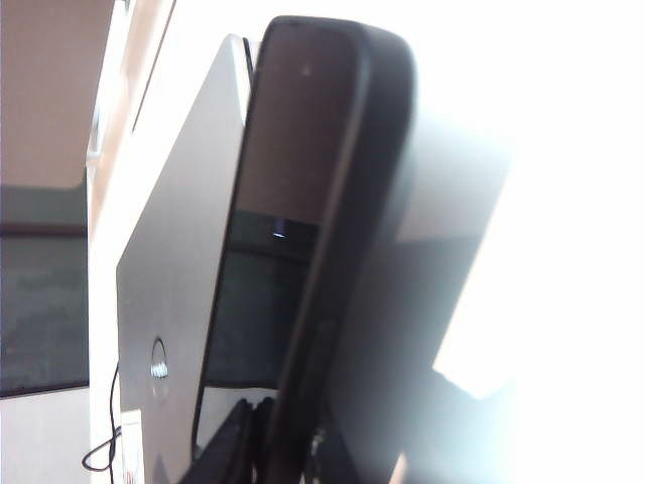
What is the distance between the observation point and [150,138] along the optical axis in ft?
1.22

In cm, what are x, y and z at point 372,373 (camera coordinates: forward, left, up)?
(11.7, -1.1, -3.4)

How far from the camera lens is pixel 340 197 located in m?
0.08

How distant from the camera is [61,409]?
210.7cm

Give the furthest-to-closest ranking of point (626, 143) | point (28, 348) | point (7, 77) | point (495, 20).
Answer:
1. point (28, 348)
2. point (7, 77)
3. point (495, 20)
4. point (626, 143)

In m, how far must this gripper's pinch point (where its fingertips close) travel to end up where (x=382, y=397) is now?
0.03

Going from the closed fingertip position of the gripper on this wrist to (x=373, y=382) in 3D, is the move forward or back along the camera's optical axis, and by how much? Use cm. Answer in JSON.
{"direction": "forward", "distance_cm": 2.0}

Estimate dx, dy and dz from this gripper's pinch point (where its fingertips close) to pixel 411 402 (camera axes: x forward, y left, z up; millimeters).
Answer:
(10, -28, 0)

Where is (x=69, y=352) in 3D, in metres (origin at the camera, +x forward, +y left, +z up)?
(2.260, 1.272, -0.549)

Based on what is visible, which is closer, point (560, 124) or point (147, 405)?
point (560, 124)

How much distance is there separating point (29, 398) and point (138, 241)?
2186 millimetres

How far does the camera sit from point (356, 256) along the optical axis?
8.1 centimetres

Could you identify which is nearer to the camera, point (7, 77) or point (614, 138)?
point (614, 138)

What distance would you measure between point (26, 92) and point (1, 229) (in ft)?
6.85

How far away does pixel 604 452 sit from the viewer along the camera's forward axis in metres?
0.07

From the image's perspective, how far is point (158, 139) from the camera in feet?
1.13

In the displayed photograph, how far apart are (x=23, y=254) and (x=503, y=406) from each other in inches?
105.70

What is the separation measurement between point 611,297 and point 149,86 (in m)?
0.38

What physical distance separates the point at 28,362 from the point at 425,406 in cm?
255.4

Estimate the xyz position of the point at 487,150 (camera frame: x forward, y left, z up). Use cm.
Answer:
(9.1, -3.1, 1.8)

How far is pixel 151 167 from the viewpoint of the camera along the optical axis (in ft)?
1.21

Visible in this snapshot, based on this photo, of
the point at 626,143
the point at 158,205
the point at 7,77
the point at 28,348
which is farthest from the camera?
the point at 28,348

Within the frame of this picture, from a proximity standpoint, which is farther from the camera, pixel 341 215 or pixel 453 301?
pixel 453 301

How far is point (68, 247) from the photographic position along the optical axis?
2.42m

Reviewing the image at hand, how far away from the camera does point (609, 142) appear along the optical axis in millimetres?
70

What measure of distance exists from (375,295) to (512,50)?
63 mm

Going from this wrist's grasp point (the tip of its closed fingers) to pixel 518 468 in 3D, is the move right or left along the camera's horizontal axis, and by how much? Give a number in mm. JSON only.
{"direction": "right", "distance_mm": 44}
